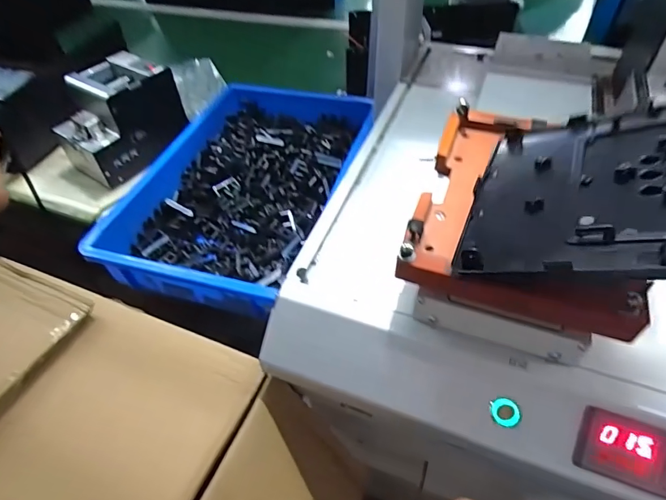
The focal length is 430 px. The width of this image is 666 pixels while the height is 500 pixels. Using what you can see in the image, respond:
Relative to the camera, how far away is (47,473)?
17.19 inches

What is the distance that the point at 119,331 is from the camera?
0.47 m

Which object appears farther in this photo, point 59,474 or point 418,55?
point 418,55

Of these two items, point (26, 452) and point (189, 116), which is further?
point (189, 116)

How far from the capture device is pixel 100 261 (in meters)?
0.50

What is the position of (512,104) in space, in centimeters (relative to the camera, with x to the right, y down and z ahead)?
(21.2, -17.2, 51.7)

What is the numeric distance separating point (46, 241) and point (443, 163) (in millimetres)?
1010

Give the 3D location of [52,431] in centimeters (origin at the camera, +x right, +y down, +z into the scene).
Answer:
(-29.2, 18.8, 43.3)

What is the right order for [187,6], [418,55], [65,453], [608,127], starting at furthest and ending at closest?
1. [187,6]
2. [418,55]
3. [65,453]
4. [608,127]

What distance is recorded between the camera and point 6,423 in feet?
1.24

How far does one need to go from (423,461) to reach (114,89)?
0.71 metres

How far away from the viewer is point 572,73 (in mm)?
545

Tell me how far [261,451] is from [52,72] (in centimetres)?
87.1

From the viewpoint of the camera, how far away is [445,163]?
0.40m

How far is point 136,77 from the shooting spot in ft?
2.22

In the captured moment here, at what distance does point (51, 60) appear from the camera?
840 mm

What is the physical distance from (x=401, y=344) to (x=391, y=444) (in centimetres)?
32.3

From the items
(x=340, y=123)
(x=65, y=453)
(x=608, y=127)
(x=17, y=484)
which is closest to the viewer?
(x=608, y=127)

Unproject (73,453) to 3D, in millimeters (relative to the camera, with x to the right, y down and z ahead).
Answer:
(-288, 225, 461)

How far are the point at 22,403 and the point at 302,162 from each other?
0.46 meters

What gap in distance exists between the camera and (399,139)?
51.8 cm

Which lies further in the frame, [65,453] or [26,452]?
[65,453]

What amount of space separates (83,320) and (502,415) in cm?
39.6
